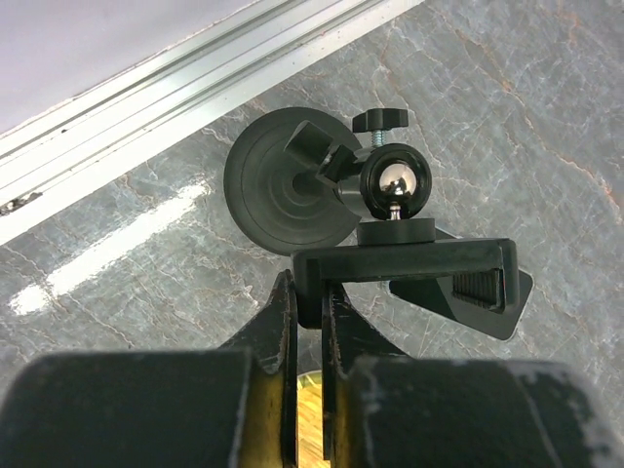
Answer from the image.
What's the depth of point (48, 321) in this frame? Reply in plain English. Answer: 27.6 cm or so.
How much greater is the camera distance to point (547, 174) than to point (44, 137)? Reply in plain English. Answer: Looks like 9.0 cm.
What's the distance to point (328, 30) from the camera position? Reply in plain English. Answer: About 30.9 cm.
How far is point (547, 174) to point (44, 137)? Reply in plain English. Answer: Around 44.1 cm.
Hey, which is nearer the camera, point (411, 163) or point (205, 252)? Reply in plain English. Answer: Point (411, 163) is the nearer one.
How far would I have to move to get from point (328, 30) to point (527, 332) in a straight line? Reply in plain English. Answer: My estimate is 34.3 cm.
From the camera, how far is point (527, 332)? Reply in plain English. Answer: Roughly 38.3 cm.
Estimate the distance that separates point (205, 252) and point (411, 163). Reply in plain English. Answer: I get 20.9 cm.
